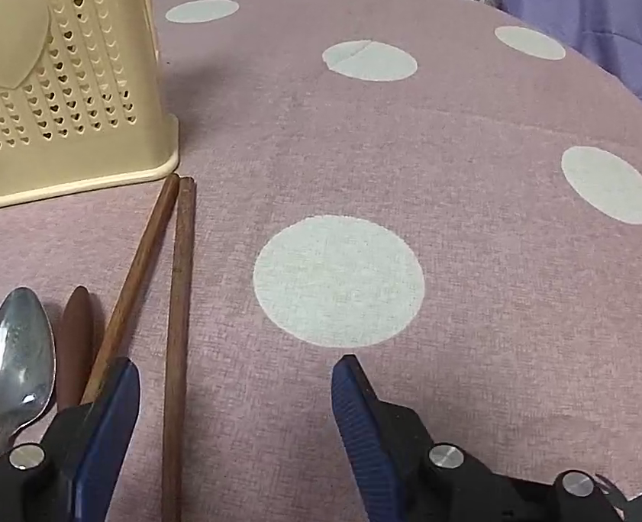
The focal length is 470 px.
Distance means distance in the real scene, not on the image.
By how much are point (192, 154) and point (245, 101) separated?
62 millimetres

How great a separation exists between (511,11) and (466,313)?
599 millimetres

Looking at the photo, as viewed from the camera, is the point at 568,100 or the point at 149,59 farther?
the point at 568,100

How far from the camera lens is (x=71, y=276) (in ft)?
0.620

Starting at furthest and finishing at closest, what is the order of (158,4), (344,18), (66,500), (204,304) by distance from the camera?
(158,4) > (344,18) > (204,304) > (66,500)

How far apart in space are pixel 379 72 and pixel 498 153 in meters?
0.110

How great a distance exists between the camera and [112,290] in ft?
0.609

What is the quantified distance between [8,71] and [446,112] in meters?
0.248

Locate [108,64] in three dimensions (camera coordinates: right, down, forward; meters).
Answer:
(-0.091, -0.087, 0.178)

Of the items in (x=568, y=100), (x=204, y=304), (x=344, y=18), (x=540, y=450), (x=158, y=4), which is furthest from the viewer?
(x=158, y=4)

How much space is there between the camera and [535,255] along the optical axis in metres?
0.208

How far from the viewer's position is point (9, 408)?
13.7 centimetres

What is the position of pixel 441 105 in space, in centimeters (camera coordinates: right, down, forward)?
(8.1, -9.9, 28.7)

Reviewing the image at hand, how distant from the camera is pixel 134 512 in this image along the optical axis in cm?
12.9

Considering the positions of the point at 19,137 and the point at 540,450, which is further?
the point at 19,137

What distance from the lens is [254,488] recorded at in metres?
0.139

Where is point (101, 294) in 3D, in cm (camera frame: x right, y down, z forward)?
(-9.2, 1.5, 18.4)

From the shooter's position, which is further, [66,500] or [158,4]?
[158,4]

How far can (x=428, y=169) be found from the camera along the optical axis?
0.800 feet

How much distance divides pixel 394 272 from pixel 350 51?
0.213 m

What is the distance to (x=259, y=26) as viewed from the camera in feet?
1.203

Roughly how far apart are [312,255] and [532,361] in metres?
0.104

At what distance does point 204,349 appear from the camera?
0.558ft
